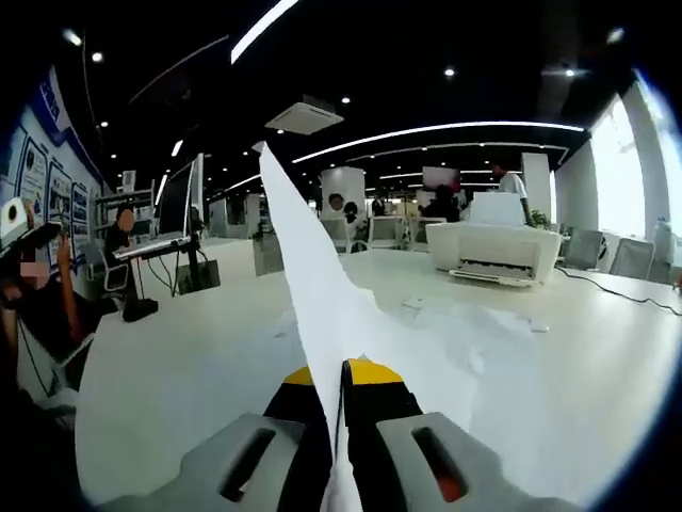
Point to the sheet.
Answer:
[321,308]

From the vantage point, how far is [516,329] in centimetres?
27.0

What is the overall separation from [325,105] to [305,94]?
14.72 inches

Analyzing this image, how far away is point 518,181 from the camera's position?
1.841m

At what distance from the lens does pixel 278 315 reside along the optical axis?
0.396 metres

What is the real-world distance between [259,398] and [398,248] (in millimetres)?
2671

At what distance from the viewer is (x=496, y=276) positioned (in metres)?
0.476

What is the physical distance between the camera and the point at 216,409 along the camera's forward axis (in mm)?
162

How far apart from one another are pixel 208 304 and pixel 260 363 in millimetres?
275

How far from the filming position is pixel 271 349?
283 mm

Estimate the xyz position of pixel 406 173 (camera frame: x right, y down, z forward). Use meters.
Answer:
(1.708, -2.262, 5.431)

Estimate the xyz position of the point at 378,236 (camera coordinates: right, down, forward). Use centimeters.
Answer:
(44.9, -28.0, 267.2)

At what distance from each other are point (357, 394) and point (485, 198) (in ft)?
3.095

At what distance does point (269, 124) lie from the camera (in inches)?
112.31

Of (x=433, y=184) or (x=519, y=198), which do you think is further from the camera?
(x=433, y=184)

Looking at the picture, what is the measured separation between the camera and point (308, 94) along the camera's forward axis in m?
2.512

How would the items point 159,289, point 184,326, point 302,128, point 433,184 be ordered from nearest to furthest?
1. point 184,326
2. point 159,289
3. point 433,184
4. point 302,128

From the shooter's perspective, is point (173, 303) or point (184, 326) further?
point (173, 303)
